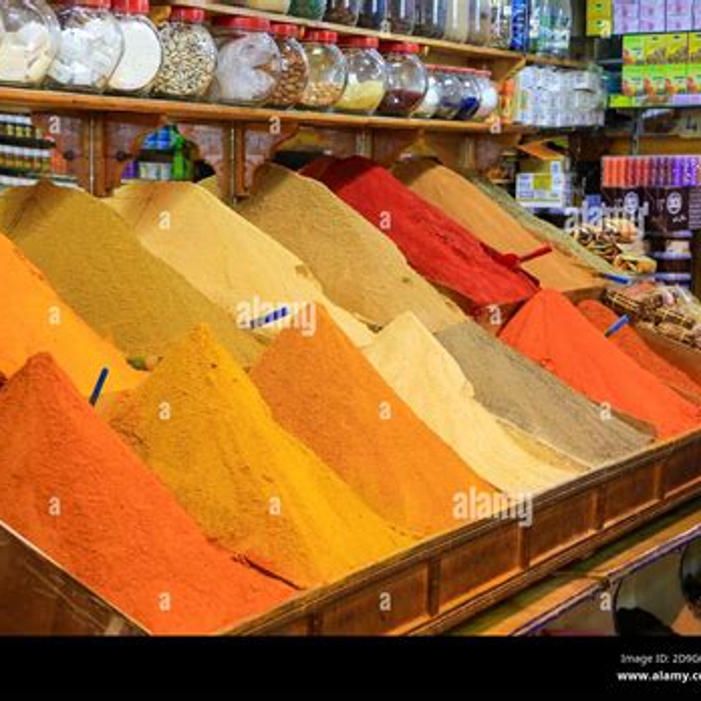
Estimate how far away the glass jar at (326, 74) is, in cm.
355.9
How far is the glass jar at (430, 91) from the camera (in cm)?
413.3
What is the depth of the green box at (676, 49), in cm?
597.3
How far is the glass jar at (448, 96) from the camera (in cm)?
419.9
